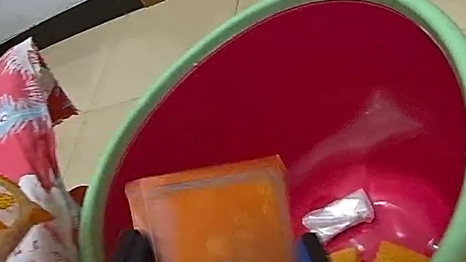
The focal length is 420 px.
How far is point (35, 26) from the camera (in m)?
1.679
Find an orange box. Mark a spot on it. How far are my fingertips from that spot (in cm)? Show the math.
Where the fingertips would meet: pixel (225, 250), depth ~ 12.9 cm
Orange box: pixel (218, 236), depth ~ 11.9 cm
Forward = object depth - fingertip depth = 11.9 - 12.9 = -1.0 cm
Right of the fingertips ~ -0.2 cm
Down from the fingertips ~ -0.7 cm
Total distance = sqrt(forward**2 + right**2 + down**2) = sqrt((-1.0)**2 + (-0.2)**2 + (-0.7)**2) = 1.2 cm
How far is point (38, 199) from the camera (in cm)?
25.3
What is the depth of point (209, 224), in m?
0.119
